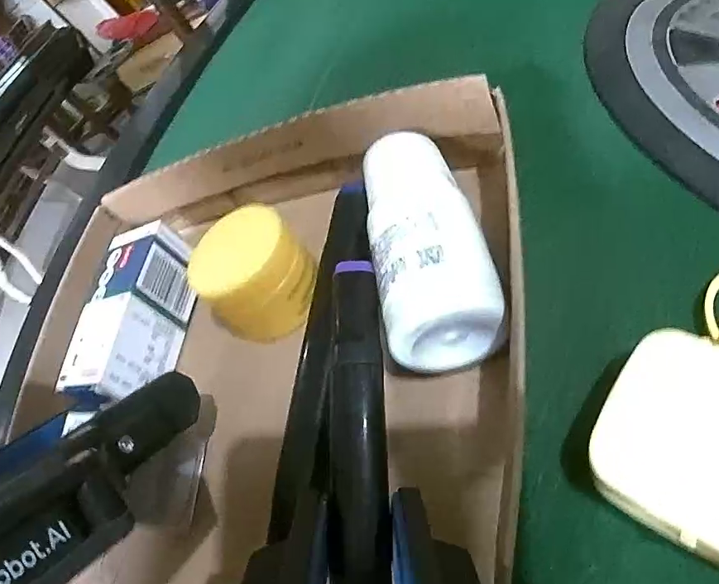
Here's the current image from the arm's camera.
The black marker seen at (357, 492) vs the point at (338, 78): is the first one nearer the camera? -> Yep.
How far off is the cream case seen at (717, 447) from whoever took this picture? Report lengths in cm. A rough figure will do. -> 9 centimetres.
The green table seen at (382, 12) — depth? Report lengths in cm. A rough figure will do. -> 29 centimetres.
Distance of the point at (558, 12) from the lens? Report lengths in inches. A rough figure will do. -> 9 inches.
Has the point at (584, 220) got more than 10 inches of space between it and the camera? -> Nope.
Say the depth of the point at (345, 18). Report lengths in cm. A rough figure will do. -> 30 centimetres.
